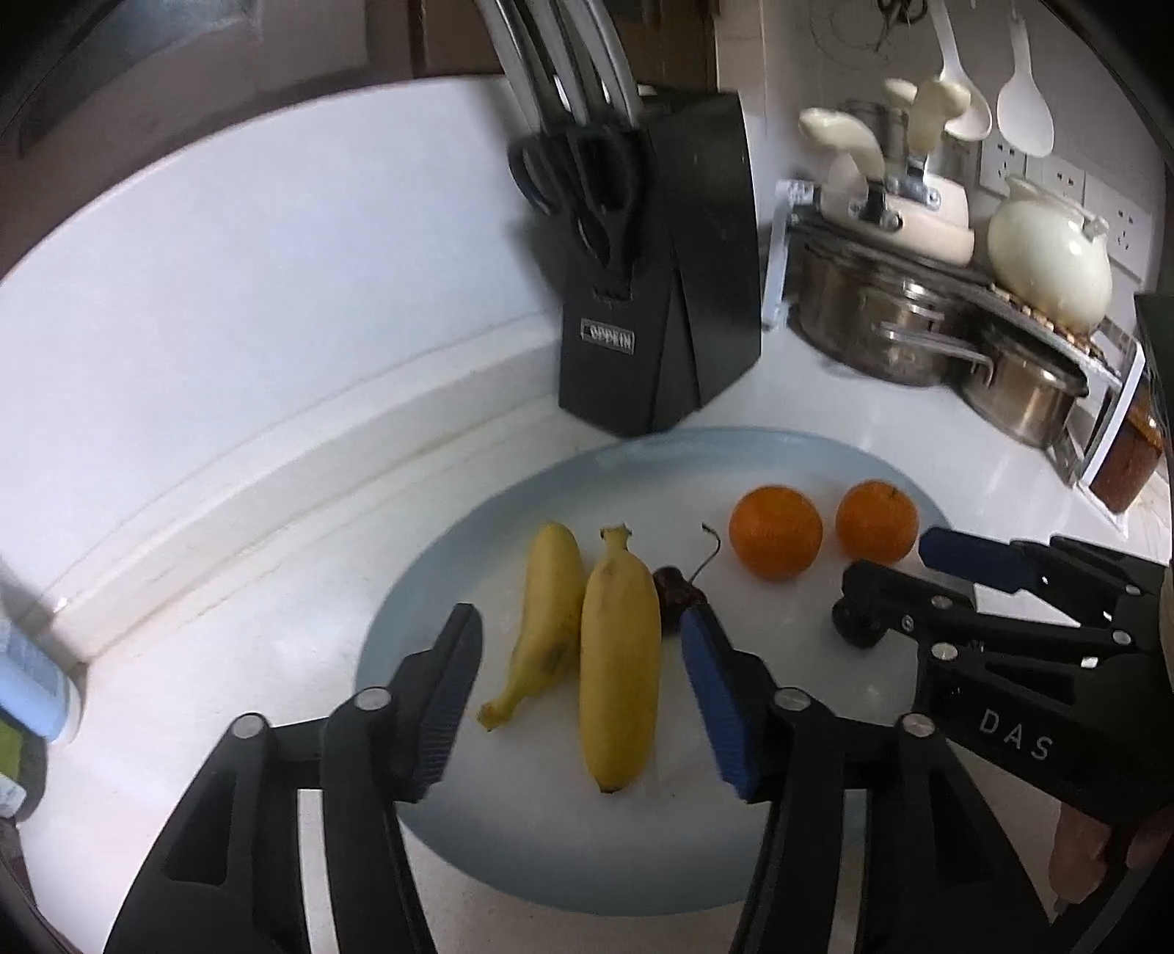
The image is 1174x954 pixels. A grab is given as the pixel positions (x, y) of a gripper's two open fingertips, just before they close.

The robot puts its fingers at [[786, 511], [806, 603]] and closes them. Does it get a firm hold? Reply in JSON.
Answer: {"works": true}

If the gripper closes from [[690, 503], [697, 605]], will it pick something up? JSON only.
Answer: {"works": false, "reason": "misses"}

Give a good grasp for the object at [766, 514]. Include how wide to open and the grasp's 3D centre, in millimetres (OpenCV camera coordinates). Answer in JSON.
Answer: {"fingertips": [[733, 500], [769, 619]], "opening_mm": 79, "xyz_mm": [83, 27, 211]}

